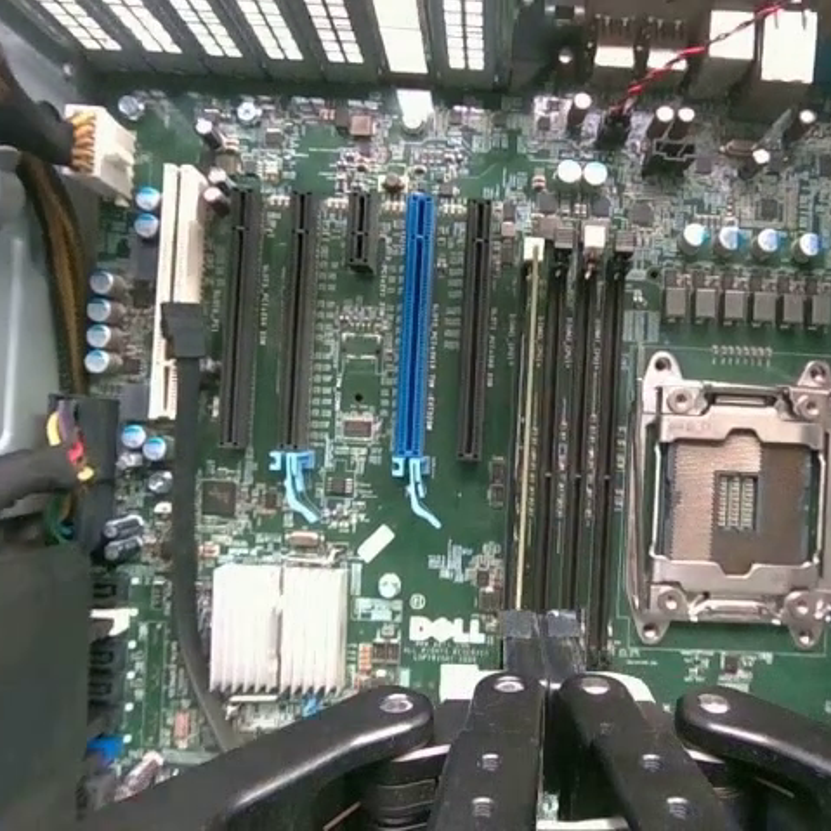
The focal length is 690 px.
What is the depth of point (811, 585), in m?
0.240
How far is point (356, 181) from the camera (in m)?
0.245
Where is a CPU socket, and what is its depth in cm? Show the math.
Location: (736, 465)
Edges: (732, 621), (739, 385)
Span in pixels = sqrt((739 - 732)^2 + (621 - 385)^2) = 236 px
Physical span ≈ 8.3 cm
Distance from the camera = focal length * physical span / span in pixels = 690 * 8.3 / 236 = 24.3 cm
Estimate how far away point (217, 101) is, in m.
0.244
